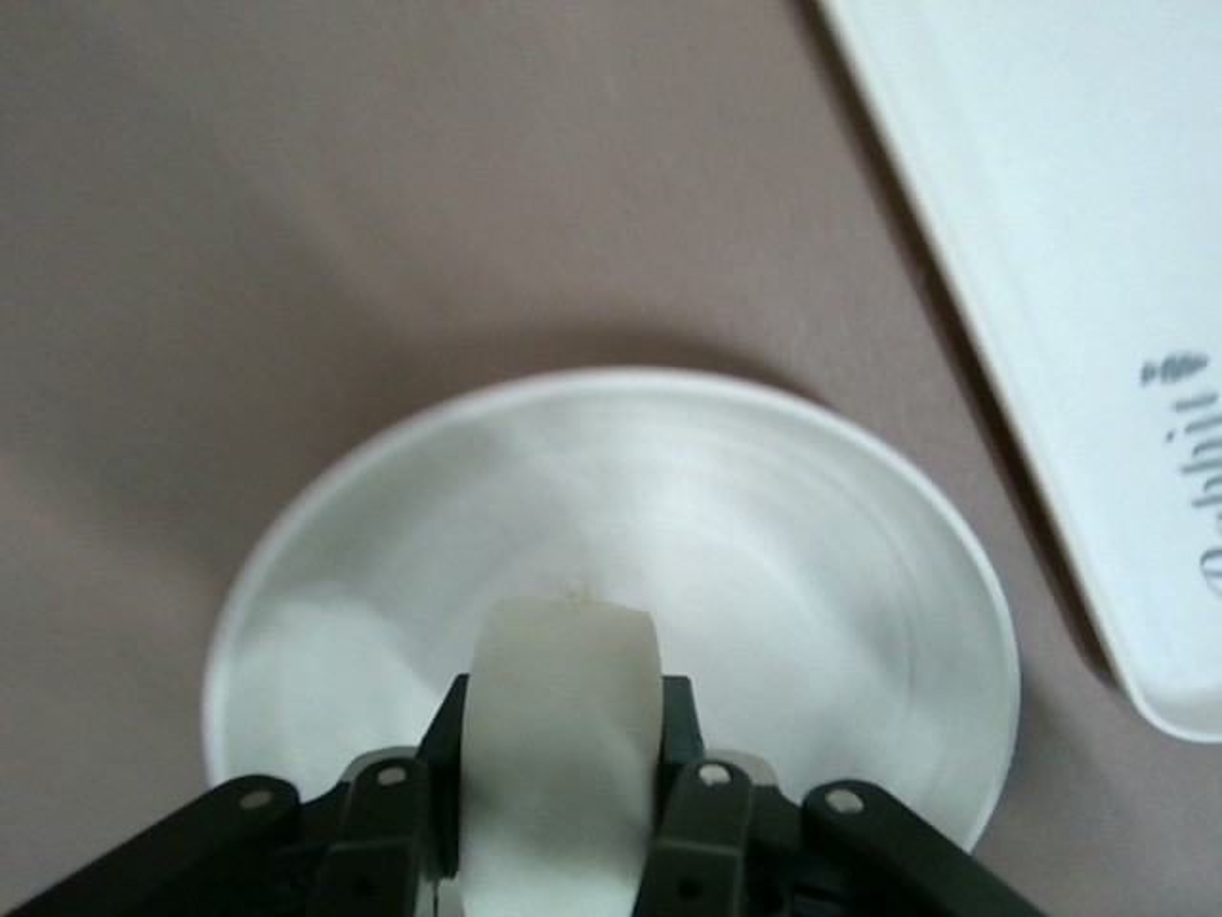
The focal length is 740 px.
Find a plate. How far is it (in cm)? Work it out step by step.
Location: (825, 600)
Opposite edges: (247, 563), (1008, 623)
Size in pixels = √((1008 - 247)² + (623 - 563)²) = 763 px
Physical size ≈ 18.9 cm
Depth = focal length × physical size / size in pixels = 740 × 18.9 / 763 = 18.3 cm
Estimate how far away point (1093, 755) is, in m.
0.222
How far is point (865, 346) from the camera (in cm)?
17.5
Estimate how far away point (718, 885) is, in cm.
8.6
